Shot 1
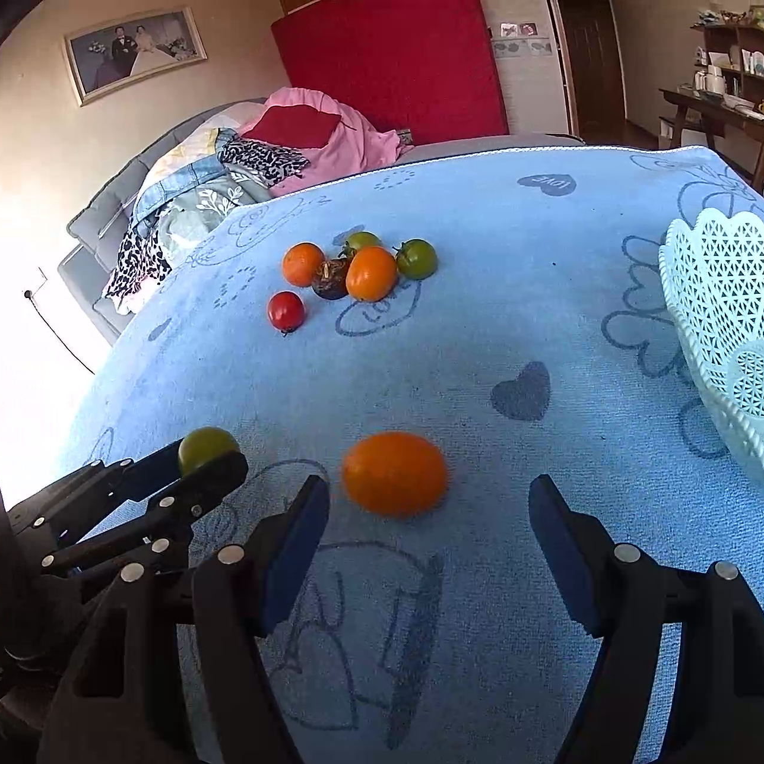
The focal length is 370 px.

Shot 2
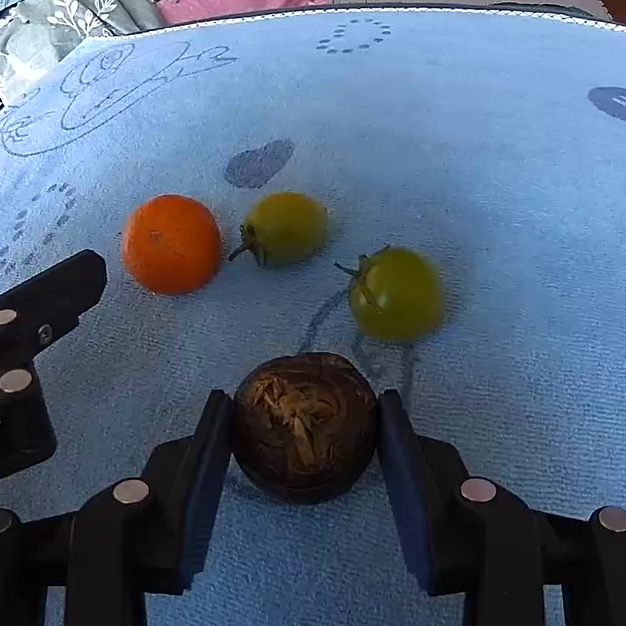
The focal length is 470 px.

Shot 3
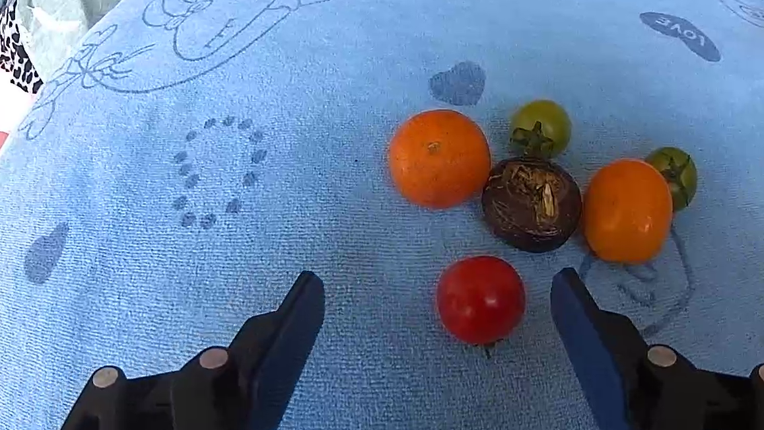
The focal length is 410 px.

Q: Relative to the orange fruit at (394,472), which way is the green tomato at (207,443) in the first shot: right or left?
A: left
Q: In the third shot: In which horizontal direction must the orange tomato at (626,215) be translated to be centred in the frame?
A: left
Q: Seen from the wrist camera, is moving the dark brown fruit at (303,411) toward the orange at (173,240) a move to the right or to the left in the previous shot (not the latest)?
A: left
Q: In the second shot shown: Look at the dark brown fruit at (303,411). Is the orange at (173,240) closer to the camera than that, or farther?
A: farther
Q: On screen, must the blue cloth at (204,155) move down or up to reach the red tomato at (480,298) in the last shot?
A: down
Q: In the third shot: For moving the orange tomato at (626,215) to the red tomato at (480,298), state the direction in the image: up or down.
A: down
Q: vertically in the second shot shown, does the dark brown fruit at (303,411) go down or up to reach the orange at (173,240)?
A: up
